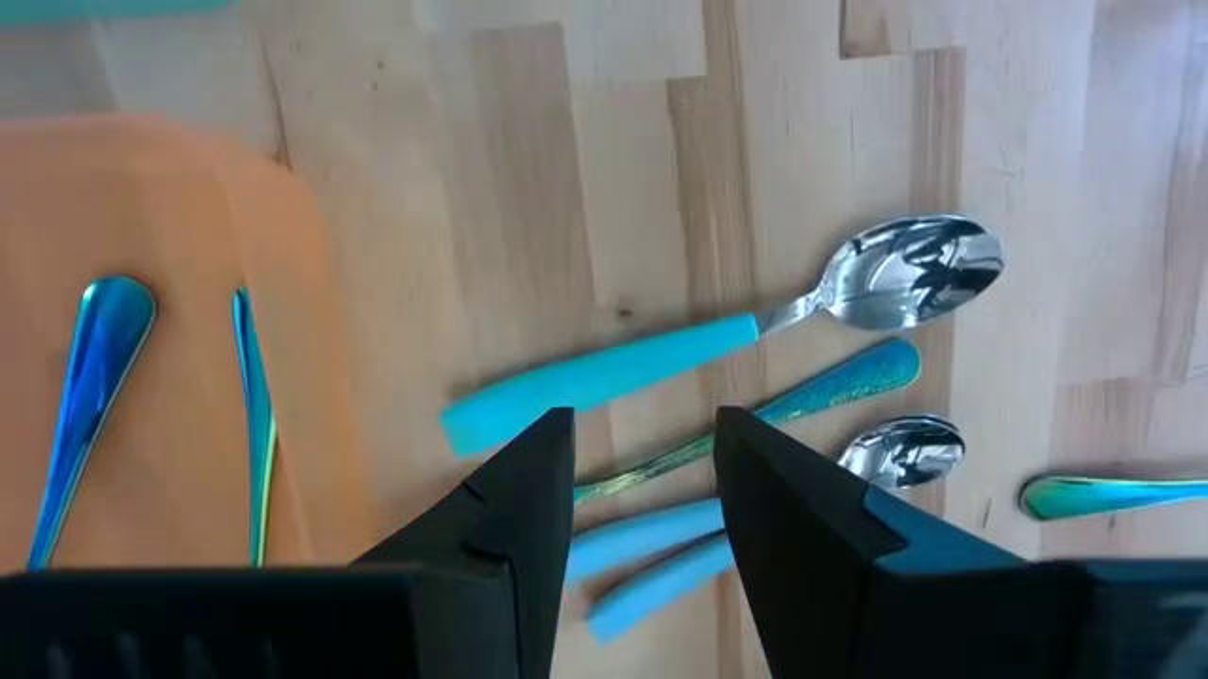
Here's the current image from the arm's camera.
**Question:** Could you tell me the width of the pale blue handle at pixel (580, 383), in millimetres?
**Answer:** 17

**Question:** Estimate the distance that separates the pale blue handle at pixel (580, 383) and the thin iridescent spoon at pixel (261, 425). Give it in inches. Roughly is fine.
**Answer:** 4

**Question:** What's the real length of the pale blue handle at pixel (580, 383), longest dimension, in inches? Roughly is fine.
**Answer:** 4

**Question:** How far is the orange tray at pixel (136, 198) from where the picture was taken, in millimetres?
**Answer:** 185

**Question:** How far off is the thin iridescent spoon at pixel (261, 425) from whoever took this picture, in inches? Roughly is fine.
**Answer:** 8

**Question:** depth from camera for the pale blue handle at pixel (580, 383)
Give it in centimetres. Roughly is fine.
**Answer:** 21

